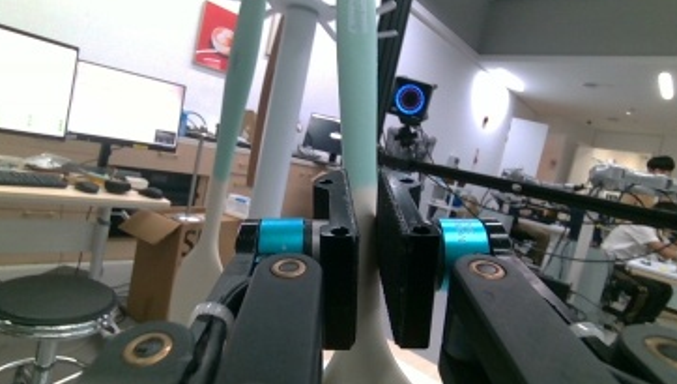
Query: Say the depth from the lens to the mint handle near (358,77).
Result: About 123 millimeters from the camera.
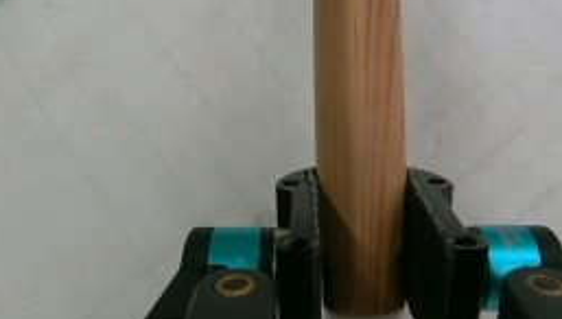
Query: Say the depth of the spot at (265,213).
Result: About 150 millimeters from the camera.
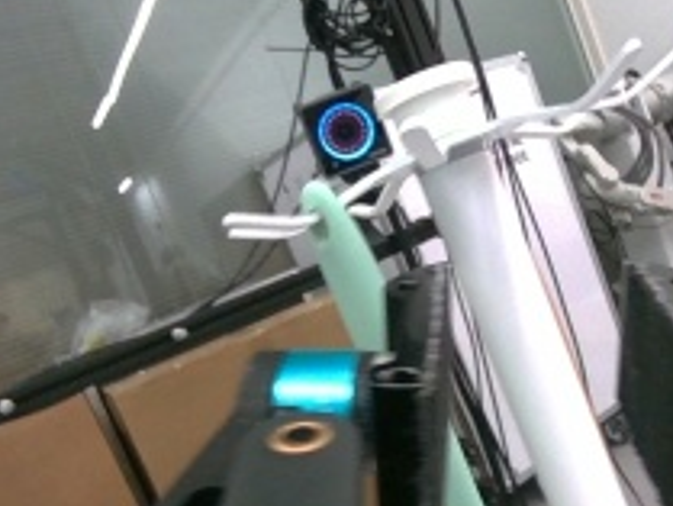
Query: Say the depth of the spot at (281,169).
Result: About 2979 millimeters from the camera.
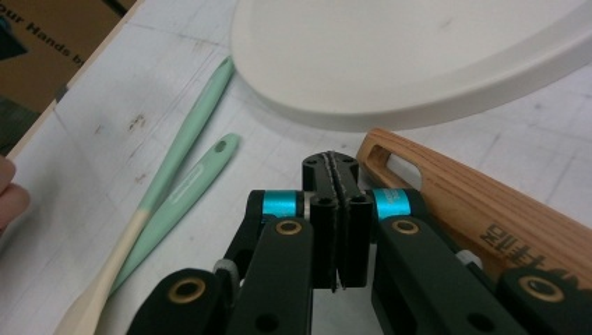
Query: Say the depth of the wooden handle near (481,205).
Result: About 70 millimeters from the camera.
